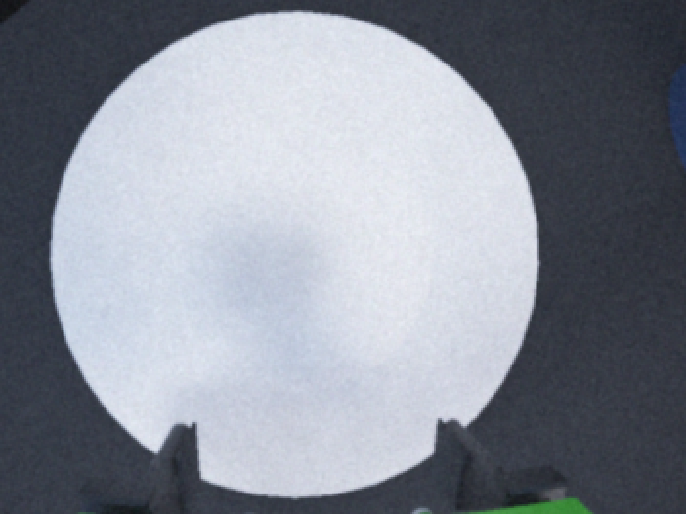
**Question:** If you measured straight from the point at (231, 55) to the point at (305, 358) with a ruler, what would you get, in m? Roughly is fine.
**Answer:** 0.13

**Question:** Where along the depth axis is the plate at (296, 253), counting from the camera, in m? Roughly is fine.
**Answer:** 0.19

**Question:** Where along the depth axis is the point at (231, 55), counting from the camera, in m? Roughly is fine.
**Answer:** 0.18

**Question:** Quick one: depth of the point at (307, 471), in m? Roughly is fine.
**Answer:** 0.18

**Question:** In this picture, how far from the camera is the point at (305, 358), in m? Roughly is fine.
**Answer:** 0.19

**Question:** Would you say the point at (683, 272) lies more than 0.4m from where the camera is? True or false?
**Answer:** False

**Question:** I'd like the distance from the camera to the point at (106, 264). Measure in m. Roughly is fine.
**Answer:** 0.17

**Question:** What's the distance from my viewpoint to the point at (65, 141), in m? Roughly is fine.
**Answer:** 0.18

